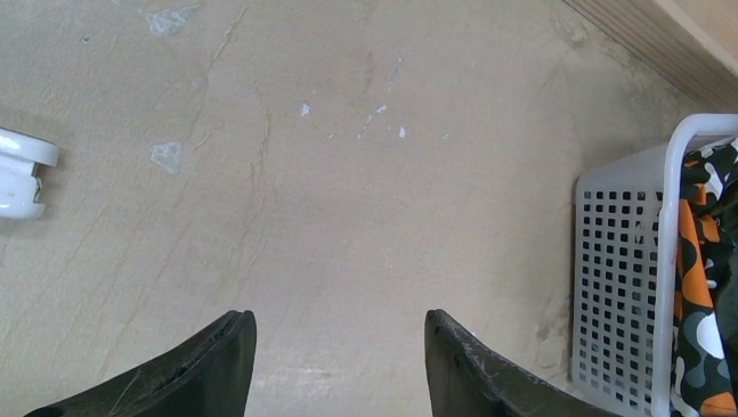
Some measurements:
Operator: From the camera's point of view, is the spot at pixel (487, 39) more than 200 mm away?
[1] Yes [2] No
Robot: [1] Yes
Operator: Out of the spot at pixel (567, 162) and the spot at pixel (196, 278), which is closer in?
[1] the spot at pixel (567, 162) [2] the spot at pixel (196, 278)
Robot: [2] the spot at pixel (196, 278)
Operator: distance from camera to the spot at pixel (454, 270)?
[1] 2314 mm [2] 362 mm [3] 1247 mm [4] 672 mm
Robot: [2] 362 mm
